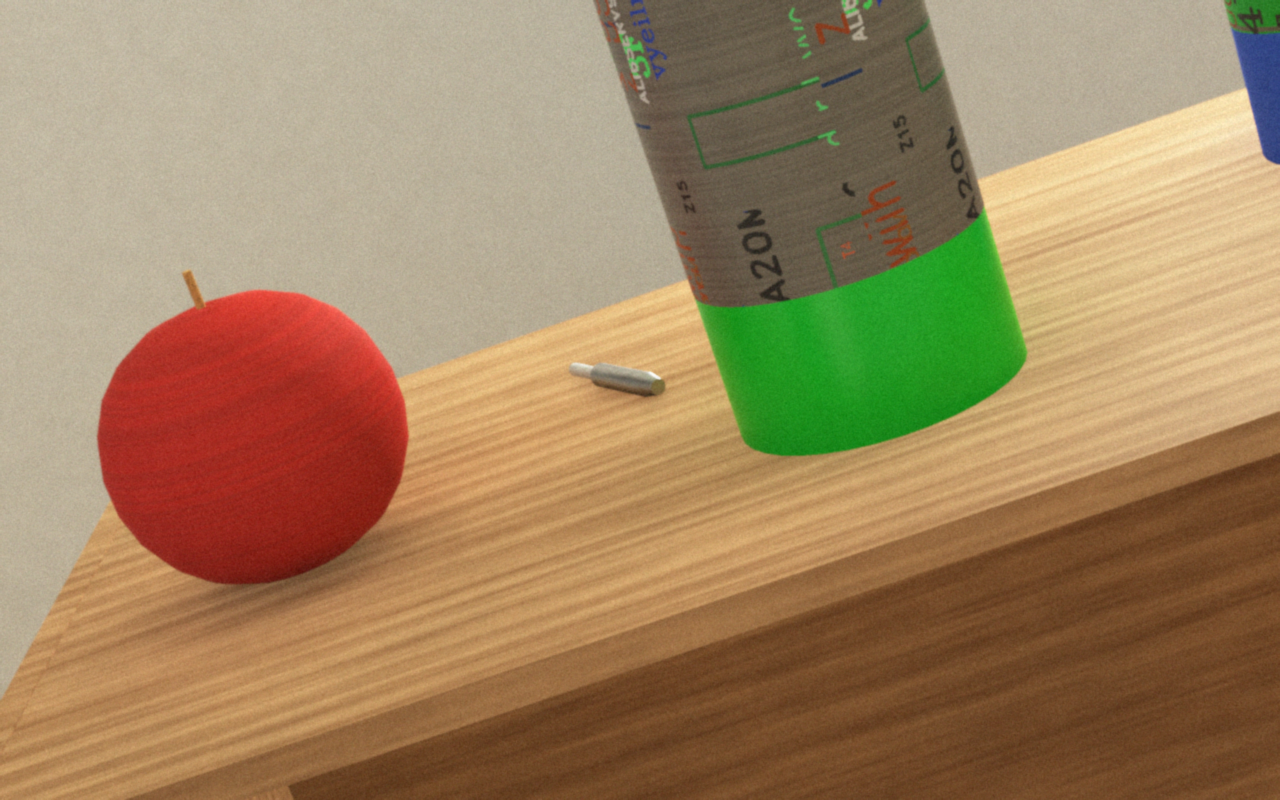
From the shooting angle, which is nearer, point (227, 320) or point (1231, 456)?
point (1231, 456)

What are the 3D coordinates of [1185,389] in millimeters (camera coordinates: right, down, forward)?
(123, -2, 483)

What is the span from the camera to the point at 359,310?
15.666ft

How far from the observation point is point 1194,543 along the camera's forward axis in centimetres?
75.7

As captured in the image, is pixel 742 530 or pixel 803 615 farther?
pixel 803 615

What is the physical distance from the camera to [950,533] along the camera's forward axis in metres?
0.457

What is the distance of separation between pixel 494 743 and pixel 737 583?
0.319m

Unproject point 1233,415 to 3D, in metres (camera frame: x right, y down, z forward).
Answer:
(0.127, 0.003, 0.460)

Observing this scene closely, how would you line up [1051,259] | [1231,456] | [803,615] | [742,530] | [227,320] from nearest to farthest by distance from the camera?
[1231,456], [742,530], [227,320], [1051,259], [803,615]

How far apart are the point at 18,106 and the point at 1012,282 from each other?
3.904 meters

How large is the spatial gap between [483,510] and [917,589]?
0.238 m

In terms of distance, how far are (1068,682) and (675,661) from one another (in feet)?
0.464

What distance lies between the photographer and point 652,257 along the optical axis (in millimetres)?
5371

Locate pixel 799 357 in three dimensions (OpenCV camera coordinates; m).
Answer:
(0.038, -0.010, 0.513)

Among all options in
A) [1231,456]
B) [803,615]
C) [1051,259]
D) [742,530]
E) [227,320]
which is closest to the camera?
[1231,456]

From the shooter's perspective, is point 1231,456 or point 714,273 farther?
point 714,273

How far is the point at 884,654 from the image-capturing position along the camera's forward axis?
29.99 inches

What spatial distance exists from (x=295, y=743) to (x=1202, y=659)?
1.355ft

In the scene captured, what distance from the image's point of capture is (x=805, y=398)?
516mm

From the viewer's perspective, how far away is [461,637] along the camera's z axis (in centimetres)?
48.7

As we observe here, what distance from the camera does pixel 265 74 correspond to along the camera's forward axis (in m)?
4.613

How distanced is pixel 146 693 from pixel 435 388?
0.200m

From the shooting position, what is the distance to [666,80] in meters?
0.499
